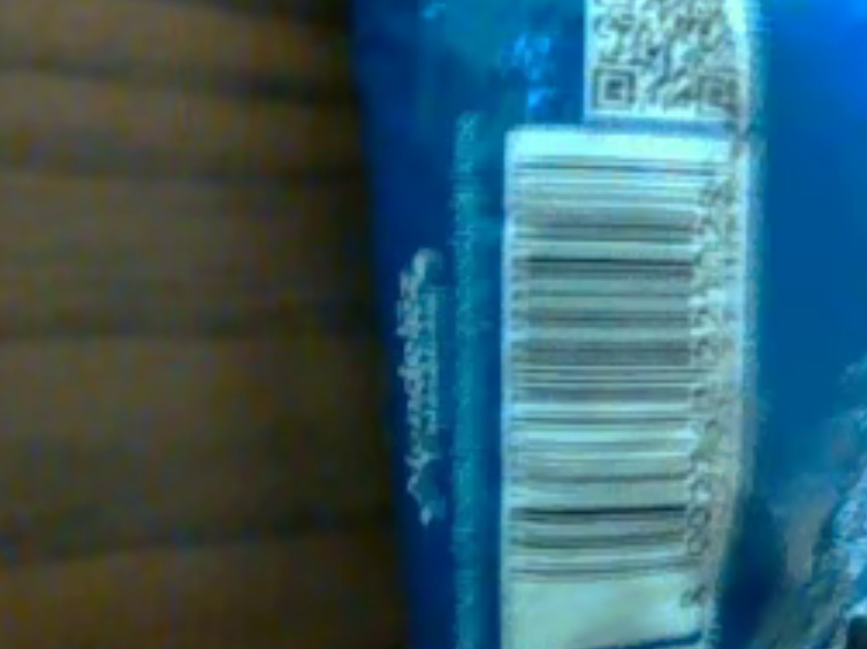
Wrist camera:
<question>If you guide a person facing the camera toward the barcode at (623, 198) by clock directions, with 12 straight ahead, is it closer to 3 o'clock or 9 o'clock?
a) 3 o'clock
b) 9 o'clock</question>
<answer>b</answer>
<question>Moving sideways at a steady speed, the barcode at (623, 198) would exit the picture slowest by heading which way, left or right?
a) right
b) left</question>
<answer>b</answer>
